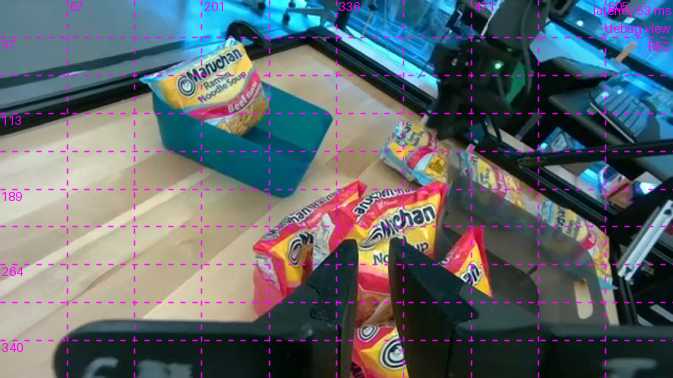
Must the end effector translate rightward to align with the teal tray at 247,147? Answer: No
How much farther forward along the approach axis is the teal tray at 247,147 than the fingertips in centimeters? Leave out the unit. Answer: 26.1
